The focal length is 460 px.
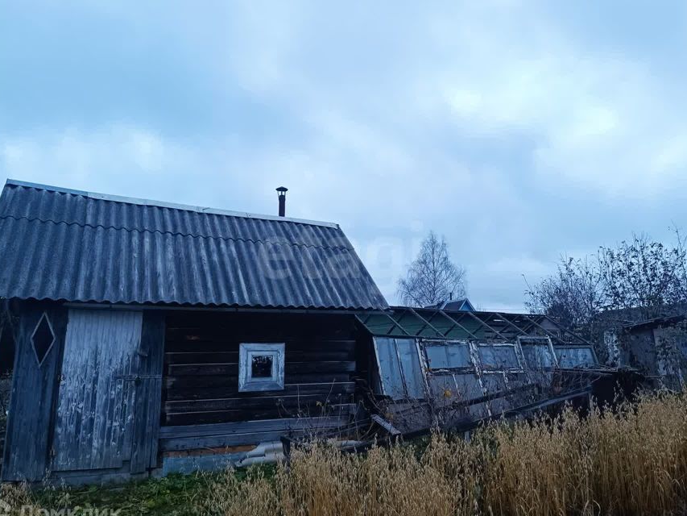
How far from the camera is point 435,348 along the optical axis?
34.7 ft

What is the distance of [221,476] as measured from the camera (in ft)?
19.1

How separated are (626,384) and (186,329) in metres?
6.58

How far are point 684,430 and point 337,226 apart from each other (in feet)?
26.4

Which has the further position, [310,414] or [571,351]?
[571,351]

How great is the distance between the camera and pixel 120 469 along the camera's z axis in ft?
22.9

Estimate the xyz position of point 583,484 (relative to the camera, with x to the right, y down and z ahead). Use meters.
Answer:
(2.19, 2.07, 4.26)

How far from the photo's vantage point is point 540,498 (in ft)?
13.0

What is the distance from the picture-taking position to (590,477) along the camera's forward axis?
4.33m

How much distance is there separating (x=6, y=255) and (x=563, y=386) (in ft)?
32.3

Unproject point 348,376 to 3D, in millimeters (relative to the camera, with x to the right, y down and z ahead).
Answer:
(91, 2279, 8969)

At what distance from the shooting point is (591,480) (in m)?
4.32

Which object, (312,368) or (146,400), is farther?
(312,368)

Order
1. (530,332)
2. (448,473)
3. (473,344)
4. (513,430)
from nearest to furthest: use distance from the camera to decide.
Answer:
(448,473)
(513,430)
(473,344)
(530,332)

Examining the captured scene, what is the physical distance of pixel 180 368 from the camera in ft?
25.0

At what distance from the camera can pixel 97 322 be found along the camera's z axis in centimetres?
722

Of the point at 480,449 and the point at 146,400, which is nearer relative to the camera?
the point at 480,449

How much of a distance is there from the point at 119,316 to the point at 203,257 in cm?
184

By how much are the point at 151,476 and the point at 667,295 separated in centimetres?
1466

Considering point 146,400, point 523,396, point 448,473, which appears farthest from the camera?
point 523,396

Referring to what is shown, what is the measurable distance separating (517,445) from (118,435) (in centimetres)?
579

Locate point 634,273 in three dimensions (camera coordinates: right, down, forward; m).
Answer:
(9.24, 0.50, 14.82)

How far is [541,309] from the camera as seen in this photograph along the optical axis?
62.2 feet
